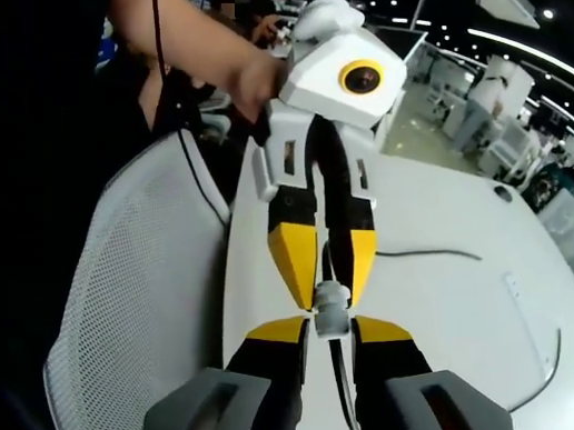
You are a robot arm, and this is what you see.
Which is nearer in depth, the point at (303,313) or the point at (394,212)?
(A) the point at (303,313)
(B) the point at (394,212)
A
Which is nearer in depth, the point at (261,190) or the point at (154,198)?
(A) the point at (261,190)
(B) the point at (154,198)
A
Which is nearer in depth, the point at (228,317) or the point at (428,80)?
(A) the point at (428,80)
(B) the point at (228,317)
B
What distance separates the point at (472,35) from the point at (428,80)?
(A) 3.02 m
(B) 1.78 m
B
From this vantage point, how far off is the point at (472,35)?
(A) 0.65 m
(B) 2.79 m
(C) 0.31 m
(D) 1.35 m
B
